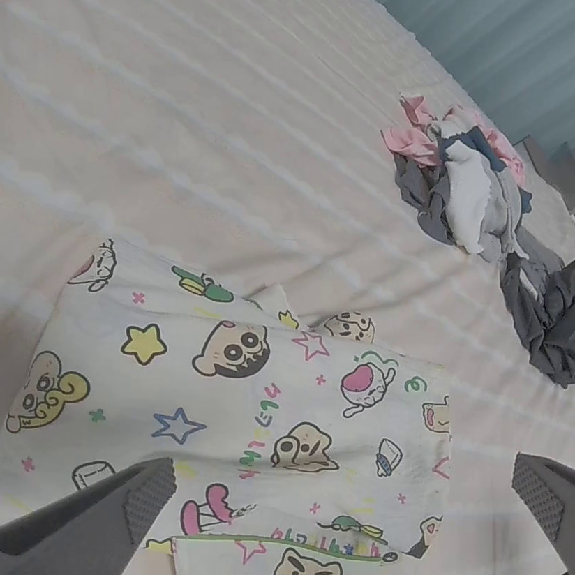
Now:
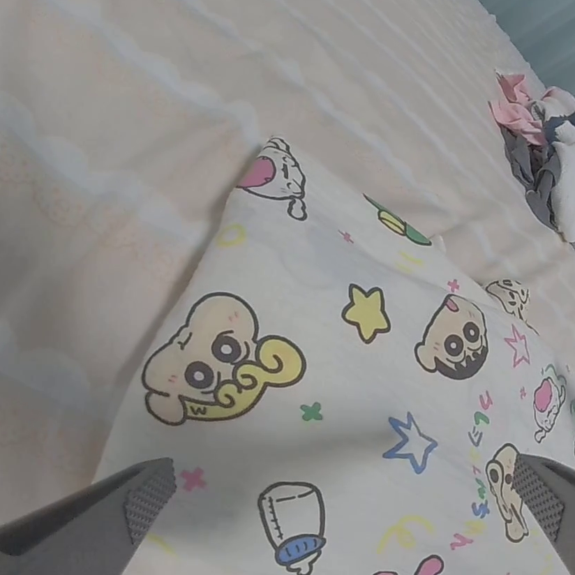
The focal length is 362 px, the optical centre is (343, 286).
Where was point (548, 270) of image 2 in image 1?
[436, 287]
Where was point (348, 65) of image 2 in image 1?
[209, 135]
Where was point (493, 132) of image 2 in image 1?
[381, 162]
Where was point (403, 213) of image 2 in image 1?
[252, 266]
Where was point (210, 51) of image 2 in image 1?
[76, 158]
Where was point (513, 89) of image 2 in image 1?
[415, 111]
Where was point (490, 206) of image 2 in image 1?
[363, 239]
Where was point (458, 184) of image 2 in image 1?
[324, 225]
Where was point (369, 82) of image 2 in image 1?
[230, 147]
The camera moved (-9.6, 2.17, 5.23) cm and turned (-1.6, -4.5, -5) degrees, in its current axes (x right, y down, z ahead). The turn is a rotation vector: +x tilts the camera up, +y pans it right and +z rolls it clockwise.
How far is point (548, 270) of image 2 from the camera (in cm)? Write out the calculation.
In image 1: (436, 287)
Lens distortion: too large to triangulate
Depth ≈ 43.5 cm
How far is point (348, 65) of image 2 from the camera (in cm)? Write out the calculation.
In image 1: (209, 135)
Lens distortion: too large to triangulate
Depth ≈ 28.0 cm
